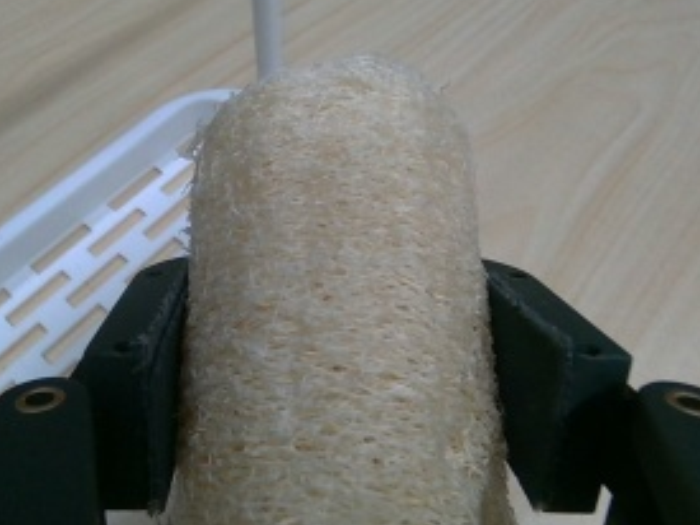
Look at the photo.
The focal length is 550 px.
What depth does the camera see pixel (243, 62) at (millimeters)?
220

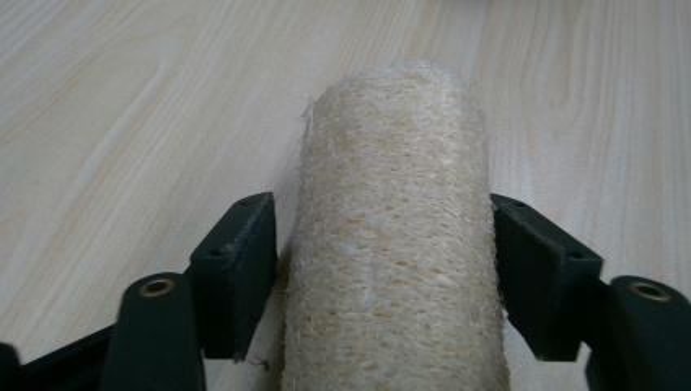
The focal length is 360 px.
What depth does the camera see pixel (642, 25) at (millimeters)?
163

